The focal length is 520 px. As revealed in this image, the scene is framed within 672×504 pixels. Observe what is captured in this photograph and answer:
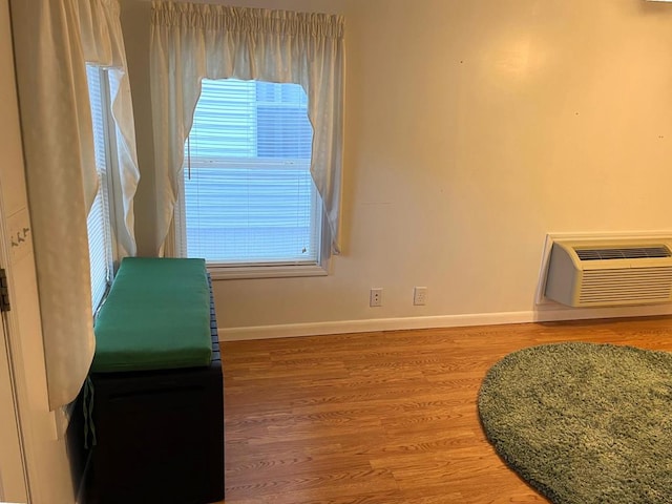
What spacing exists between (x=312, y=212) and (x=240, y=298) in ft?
2.33

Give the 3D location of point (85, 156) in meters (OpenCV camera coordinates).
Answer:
(-0.74, -0.28, 1.54)

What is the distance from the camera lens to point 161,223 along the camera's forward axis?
2936 millimetres

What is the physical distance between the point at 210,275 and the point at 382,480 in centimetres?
161

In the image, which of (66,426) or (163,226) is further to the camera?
(163,226)

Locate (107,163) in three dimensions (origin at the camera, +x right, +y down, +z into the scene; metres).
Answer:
(-1.18, -0.46, 2.68)

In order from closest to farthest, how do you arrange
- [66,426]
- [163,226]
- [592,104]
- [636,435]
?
[66,426] → [636,435] → [163,226] → [592,104]

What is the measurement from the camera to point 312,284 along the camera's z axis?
339 centimetres

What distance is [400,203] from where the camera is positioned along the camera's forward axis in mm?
3371

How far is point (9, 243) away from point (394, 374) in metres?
2.23

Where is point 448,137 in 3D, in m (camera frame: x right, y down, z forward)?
(0.72, -0.74, 3.33)

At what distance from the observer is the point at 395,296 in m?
3.55

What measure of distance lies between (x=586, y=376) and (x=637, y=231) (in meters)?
1.44

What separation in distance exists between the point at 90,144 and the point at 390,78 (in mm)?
2056

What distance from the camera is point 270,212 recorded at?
3.27 m

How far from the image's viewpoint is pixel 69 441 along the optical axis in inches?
70.0

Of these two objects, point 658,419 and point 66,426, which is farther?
point 658,419

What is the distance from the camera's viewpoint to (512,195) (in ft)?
11.6

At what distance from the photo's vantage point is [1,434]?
3.85 feet

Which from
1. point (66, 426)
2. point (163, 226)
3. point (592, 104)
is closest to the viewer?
point (66, 426)

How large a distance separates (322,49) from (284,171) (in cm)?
74

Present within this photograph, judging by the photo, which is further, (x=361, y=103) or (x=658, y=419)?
(x=361, y=103)

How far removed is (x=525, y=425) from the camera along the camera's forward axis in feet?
8.15
